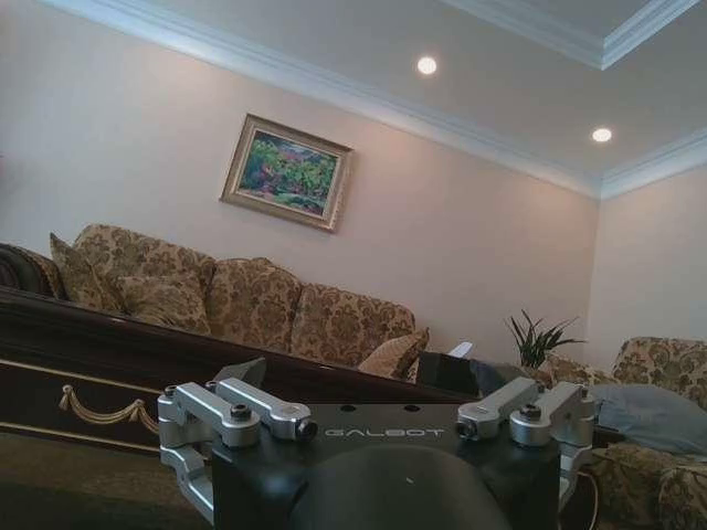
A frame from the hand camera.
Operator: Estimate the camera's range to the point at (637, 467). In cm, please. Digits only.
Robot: 121.0
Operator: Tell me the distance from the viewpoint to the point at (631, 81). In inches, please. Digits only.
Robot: 102.4
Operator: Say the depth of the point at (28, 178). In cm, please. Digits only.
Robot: 257.6
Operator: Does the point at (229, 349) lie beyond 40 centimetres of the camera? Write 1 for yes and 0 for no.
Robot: 1
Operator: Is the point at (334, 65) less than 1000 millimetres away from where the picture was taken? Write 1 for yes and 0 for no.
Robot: 0
